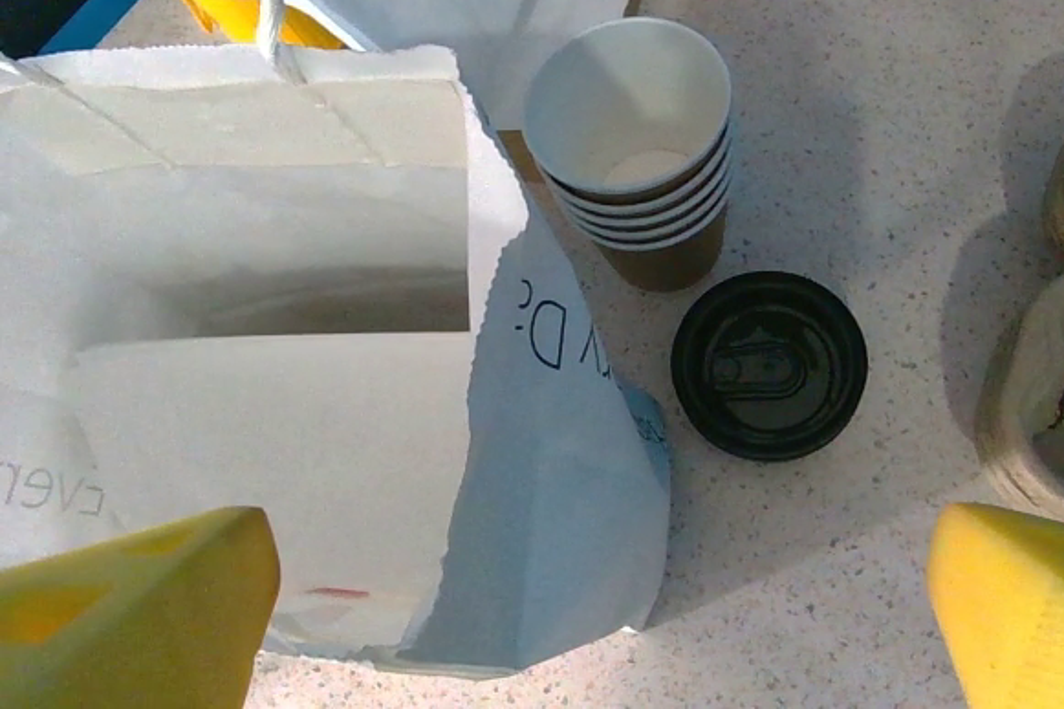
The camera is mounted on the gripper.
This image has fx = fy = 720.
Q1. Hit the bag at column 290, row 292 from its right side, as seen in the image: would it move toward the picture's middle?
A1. no

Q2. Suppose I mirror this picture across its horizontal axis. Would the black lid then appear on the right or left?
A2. right

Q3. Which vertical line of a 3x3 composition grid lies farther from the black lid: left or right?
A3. left

